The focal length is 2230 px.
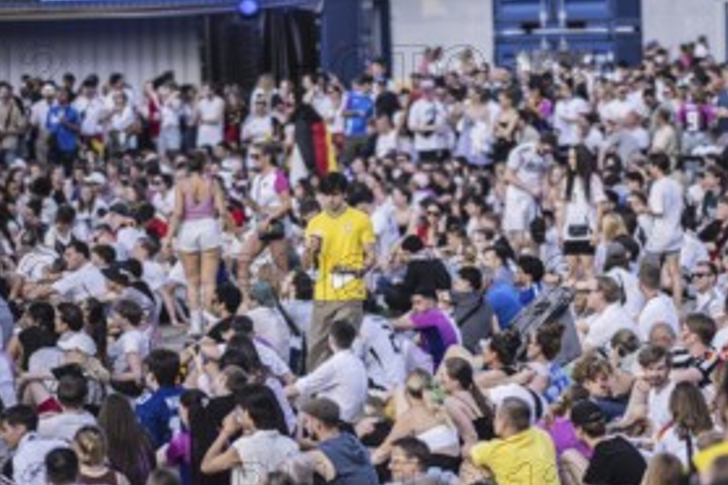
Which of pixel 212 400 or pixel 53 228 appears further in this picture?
pixel 53 228

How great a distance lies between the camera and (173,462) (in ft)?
40.2

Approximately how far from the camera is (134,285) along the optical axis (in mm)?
17153

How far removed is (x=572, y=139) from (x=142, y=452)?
16.1m

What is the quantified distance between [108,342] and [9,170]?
11.6m

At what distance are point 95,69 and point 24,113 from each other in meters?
3.30

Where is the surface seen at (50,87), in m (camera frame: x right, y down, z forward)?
(-4.17, -2.06, 30.15)

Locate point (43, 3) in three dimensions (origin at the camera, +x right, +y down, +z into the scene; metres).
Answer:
(-4.51, -3.35, 31.89)

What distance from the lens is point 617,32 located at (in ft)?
101

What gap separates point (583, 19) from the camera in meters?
31.1

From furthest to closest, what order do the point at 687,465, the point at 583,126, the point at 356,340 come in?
1. the point at 583,126
2. the point at 356,340
3. the point at 687,465

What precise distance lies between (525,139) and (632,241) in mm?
6948

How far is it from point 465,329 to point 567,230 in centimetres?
372

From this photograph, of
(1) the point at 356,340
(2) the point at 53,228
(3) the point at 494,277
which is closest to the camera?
(1) the point at 356,340

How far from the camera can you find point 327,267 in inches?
669

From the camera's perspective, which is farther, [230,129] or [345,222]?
[230,129]

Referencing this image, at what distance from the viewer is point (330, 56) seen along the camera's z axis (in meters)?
31.4

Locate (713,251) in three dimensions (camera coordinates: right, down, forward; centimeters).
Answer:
(294, 7, 1867)

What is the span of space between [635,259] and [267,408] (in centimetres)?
863

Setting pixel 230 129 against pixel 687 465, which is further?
pixel 230 129

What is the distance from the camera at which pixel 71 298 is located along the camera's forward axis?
56.7 ft

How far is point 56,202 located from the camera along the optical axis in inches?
984

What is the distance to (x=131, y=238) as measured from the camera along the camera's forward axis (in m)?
20.7
